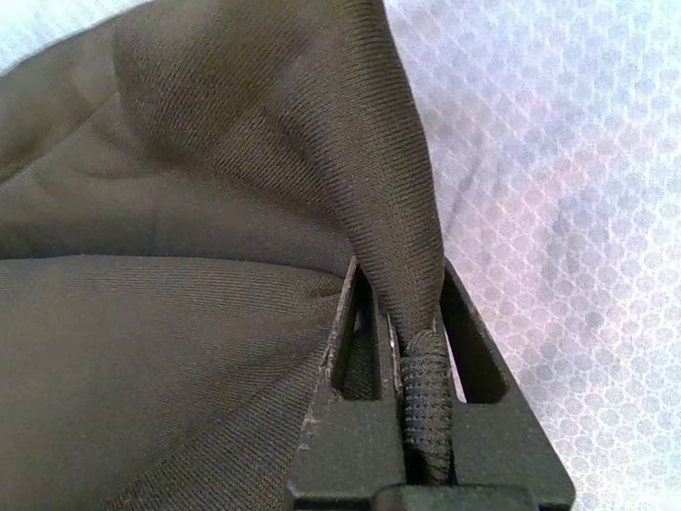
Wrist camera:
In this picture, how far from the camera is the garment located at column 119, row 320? 17.1 centimeters
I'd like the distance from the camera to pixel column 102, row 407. 17.0 centimeters
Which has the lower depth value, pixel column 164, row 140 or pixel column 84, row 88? pixel column 164, row 140
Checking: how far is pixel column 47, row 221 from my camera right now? 18.8 centimeters
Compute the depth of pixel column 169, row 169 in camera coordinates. 16.6 centimeters
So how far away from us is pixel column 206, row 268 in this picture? 16.5 centimeters
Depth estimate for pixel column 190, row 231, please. 17.0 centimeters
